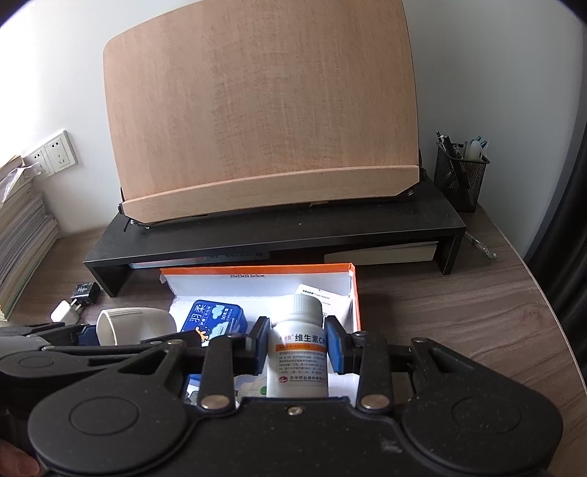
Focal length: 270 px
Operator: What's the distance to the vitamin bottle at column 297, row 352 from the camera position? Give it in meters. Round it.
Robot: 0.11
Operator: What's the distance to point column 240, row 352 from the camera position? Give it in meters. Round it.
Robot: 0.10
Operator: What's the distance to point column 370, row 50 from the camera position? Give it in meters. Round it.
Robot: 0.23
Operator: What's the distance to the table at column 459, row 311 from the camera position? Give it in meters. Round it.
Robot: 0.27
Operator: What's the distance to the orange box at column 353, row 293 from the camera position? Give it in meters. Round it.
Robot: 0.26
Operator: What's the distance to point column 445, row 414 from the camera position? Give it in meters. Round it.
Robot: 0.05
